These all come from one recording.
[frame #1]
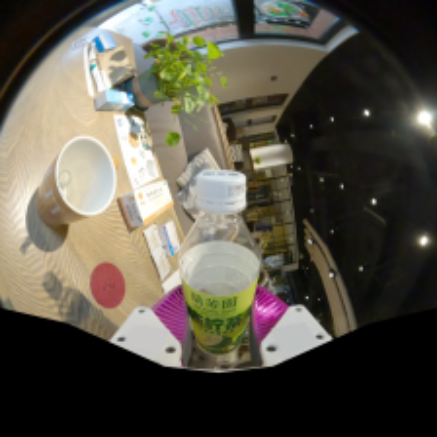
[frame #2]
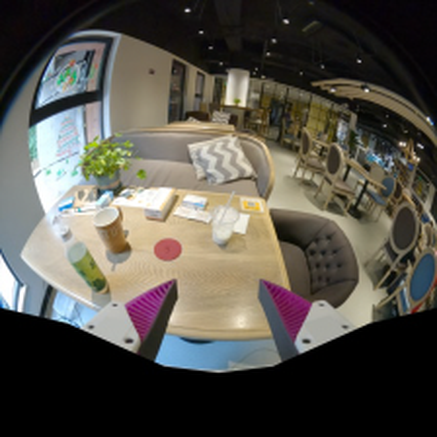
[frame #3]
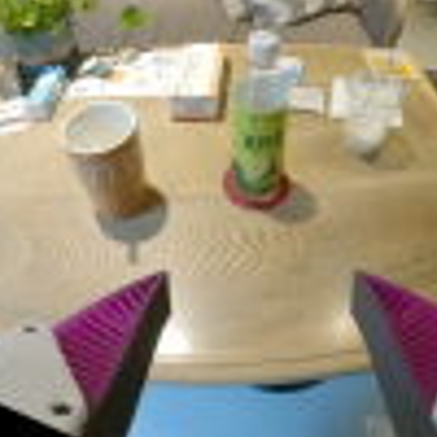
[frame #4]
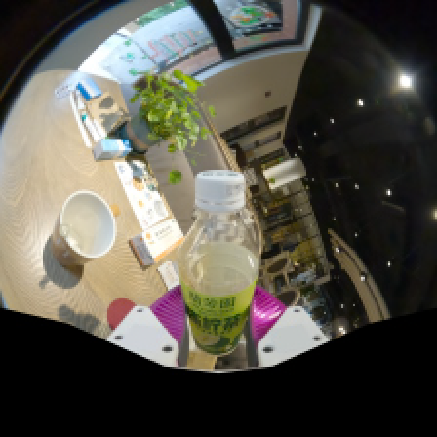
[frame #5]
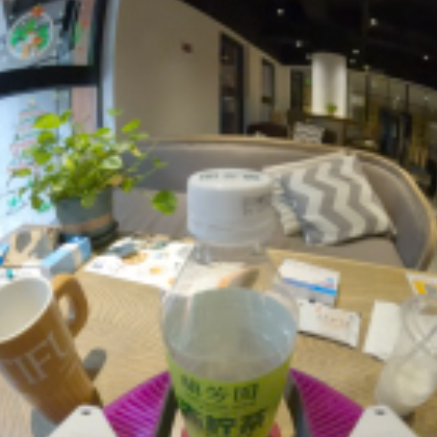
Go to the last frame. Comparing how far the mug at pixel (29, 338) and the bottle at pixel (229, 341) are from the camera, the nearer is the bottle.
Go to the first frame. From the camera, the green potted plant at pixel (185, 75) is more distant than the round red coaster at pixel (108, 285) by 0.05 m.
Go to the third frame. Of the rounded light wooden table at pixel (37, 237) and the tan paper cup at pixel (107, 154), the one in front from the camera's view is the tan paper cup.
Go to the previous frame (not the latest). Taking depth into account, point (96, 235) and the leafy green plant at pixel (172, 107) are 0.37 m apart.
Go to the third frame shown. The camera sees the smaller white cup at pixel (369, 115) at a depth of 0.46 m.
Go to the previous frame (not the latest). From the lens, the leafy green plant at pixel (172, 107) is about 0.38 m away.
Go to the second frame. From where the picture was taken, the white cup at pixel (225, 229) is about 0.51 m away.
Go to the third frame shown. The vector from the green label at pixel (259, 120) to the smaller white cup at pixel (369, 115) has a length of 0.18 m.
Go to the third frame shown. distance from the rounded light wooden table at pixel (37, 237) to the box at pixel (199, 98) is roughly 0.31 m
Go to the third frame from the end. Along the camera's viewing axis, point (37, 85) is 0.60 m out.
